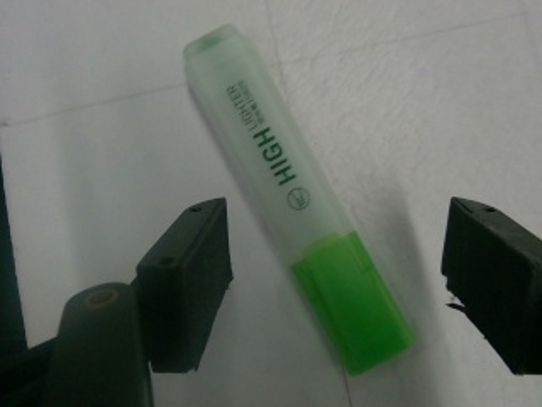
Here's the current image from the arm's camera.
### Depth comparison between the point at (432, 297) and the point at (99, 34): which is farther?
the point at (99, 34)

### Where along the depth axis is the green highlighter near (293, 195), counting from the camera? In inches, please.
4.5 inches

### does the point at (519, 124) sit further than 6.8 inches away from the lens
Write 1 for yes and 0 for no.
0

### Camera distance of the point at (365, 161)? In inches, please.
5.0 inches

